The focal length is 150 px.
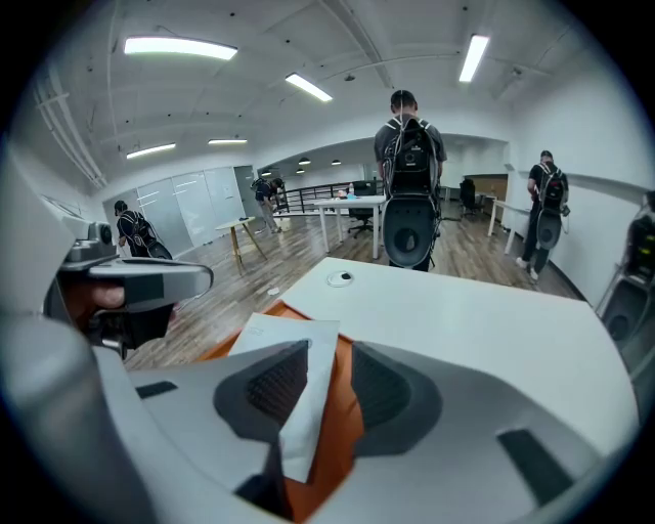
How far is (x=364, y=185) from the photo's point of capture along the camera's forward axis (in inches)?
108.12

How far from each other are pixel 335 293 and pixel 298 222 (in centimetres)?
441.4

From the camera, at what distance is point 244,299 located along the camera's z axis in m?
1.558

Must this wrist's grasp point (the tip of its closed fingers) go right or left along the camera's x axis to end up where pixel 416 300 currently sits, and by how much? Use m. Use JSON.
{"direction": "right", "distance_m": 0.167}

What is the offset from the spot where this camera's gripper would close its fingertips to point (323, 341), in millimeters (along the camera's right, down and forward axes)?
(2, 12, 17)

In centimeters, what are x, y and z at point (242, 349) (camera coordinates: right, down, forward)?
(-8.1, 7.8, 12.2)

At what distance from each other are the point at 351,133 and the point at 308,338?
4679 millimetres

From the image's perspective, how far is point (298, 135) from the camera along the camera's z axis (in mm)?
3701

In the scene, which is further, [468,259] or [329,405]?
[468,259]

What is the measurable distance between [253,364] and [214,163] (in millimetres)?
6205

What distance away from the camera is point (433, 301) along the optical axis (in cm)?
24.9

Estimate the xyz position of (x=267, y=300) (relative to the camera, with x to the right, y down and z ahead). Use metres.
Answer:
(-0.637, 0.360, 1.512)

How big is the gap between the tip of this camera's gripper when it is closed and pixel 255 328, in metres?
0.079

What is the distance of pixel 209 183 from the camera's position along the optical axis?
12.521ft

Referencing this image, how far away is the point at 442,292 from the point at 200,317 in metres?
1.994

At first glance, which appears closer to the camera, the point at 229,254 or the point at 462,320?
the point at 462,320

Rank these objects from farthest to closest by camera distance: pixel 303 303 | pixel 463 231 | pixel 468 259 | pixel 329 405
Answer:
pixel 463 231 > pixel 468 259 > pixel 303 303 > pixel 329 405

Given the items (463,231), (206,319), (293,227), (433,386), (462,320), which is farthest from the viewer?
(293,227)

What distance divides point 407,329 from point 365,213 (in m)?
2.615

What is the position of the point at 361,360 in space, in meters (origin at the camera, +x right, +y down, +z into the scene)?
(0.021, 0.063, 0.091)

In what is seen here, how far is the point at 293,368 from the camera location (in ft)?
0.296

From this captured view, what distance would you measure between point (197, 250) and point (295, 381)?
17.320ft

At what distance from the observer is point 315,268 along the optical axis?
0.411 meters

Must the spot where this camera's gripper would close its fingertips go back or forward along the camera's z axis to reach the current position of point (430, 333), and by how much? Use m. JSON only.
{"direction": "forward", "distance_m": 0.091}

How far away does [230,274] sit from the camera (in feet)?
6.930

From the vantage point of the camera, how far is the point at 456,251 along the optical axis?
188.5 cm
